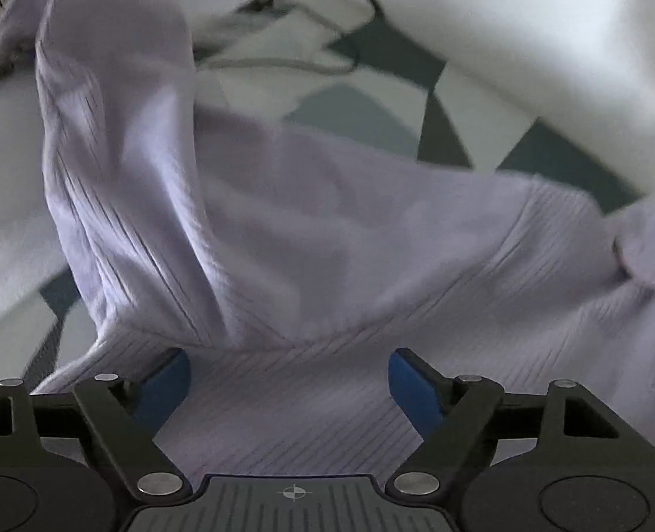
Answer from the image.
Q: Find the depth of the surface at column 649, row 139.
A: 24.7 centimetres
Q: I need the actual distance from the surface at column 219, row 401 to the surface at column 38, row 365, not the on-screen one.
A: 7.8 centimetres
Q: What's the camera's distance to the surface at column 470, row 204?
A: 20.7 centimetres
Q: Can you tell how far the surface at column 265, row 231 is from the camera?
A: 18.0 centimetres
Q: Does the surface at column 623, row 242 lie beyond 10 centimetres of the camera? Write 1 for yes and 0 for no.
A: 1
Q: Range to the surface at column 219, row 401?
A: 14.0 centimetres
